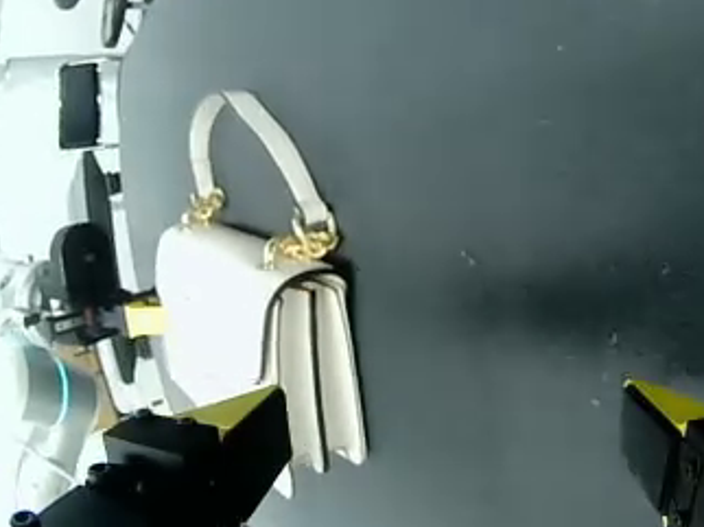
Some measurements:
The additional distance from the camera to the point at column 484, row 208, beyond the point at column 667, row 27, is 0.069 m.
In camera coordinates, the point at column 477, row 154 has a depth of 0.168 m.
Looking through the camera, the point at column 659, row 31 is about 0.104 m away.
